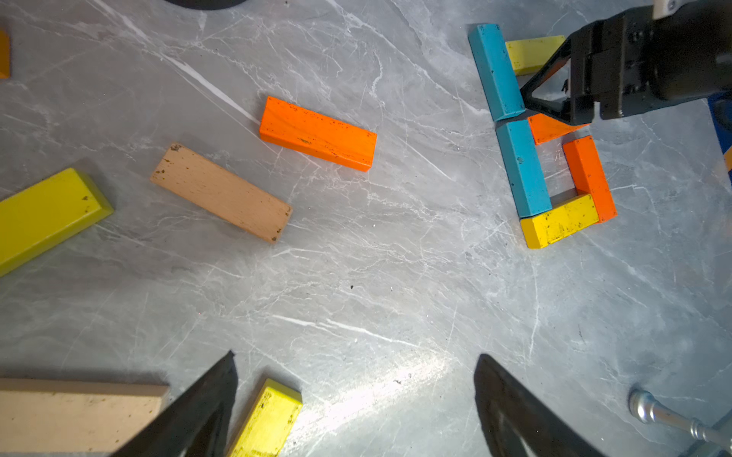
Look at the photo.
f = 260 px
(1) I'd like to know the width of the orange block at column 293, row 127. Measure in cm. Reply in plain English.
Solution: The width of the orange block at column 293, row 127 is 3.1 cm.
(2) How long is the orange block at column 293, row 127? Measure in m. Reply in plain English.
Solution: Measured end to end, the orange block at column 293, row 127 is approximately 0.087 m.
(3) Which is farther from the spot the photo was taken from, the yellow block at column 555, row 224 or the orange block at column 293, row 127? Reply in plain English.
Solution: Of the two, the yellow block at column 555, row 224 and the orange block at column 293, row 127, the farther is the yellow block.
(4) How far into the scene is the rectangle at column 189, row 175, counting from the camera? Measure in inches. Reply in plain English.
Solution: The z-distance from the camera to the rectangle at column 189, row 175 is 6.7 in.
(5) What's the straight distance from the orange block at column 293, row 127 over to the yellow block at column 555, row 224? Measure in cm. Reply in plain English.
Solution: Going straight from the orange block at column 293, row 127 to the yellow block at column 555, row 224 covers 26.1 cm.
